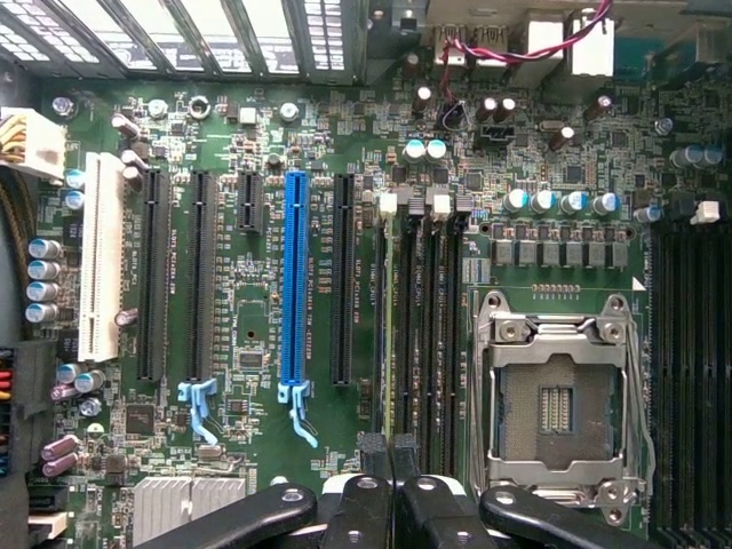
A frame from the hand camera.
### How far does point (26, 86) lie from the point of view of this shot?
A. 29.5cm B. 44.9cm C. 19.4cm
C

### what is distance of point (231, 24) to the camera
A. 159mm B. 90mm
A

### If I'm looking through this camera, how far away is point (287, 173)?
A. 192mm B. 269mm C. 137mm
A

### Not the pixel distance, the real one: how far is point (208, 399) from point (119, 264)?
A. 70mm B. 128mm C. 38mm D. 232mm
A

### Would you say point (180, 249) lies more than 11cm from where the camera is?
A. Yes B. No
A

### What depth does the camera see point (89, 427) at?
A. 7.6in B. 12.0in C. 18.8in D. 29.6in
A

